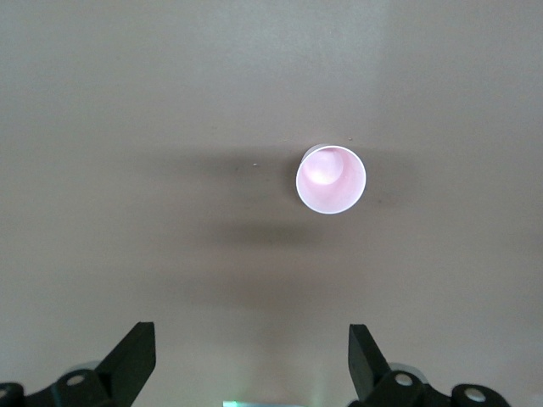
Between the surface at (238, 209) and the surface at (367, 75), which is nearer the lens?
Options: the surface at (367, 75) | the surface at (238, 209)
the surface at (367, 75)
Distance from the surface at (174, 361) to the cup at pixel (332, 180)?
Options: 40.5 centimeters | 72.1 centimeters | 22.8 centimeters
40.5 centimeters
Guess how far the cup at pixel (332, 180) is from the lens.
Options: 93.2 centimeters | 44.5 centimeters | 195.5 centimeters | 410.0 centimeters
44.5 centimeters
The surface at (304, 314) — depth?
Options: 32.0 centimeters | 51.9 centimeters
51.9 centimeters
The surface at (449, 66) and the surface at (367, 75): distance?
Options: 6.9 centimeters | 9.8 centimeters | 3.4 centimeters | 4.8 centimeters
9.8 centimeters
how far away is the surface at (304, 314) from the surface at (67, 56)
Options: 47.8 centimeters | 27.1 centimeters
47.8 centimeters
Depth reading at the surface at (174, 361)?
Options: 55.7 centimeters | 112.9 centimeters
55.7 centimeters
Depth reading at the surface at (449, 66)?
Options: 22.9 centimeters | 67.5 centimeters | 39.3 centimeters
39.3 centimeters
